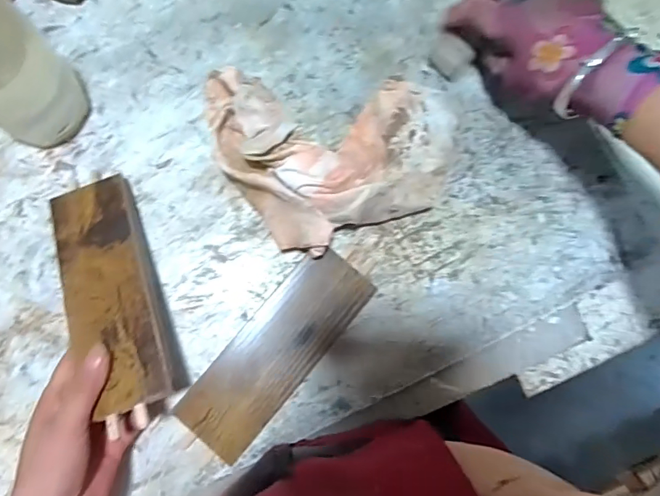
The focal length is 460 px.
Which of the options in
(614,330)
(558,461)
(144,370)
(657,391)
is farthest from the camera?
(558,461)

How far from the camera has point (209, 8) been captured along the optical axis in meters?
0.413

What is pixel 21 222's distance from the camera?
0.369 meters

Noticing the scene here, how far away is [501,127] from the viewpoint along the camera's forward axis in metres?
0.442

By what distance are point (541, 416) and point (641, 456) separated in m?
0.227

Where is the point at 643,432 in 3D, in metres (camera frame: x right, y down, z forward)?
(0.785, 0.467, 1.278)

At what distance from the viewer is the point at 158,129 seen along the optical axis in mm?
395

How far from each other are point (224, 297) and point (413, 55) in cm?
28.1

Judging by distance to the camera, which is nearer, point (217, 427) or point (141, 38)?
point (217, 427)

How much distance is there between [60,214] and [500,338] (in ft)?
1.268

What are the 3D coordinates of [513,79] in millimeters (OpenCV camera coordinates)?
(141, -132, 379)

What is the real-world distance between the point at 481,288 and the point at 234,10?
1.103ft

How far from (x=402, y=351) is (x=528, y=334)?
4.43 inches

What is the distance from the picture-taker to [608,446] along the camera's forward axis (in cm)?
133.4

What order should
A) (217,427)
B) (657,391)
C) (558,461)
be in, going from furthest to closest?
(558,461) > (657,391) > (217,427)

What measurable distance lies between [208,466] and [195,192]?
0.229m

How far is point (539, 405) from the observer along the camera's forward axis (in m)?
1.399

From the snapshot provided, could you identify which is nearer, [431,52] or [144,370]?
[144,370]

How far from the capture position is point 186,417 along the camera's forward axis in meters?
0.359

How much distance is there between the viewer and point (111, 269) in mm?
338

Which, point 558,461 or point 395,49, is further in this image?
point 558,461

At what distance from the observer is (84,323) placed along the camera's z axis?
32.3 cm

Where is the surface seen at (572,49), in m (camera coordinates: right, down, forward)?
(0.167, -0.139, 0.343)
